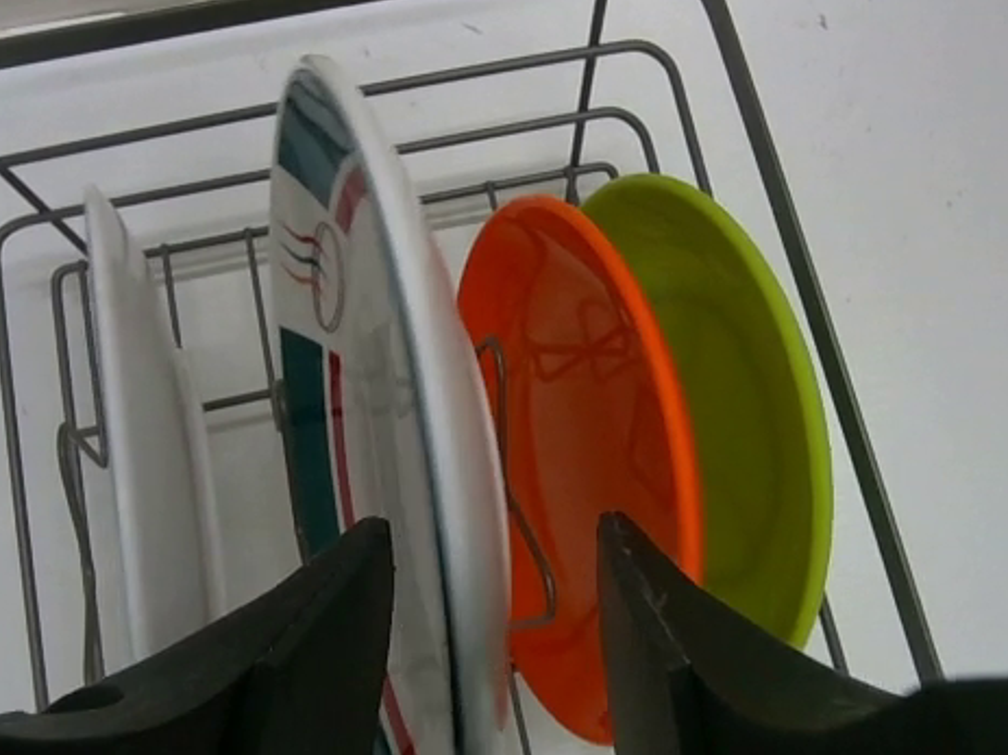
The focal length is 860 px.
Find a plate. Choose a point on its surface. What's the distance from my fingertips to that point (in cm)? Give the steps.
Where the fingertips would meet: at (494, 533), depth ≈ 14.9 cm
Plate: at (717, 296), depth ≈ 21.2 cm
Ahead = object depth − fingertip depth = 21.2 − 14.9 = 6.3 cm
Right of the fingertips ≈ 5.3 cm
Down from the fingertips ≈ -5.0 cm
Straight-line distance = √(ahead² + right² + down²) = √(6.3² + 5.3² + (-5.0)²) = 9.6 cm
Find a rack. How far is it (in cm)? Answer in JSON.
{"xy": [231, 251], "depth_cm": 33.1}
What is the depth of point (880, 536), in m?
0.21
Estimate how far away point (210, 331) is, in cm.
32.4
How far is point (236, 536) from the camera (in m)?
0.31
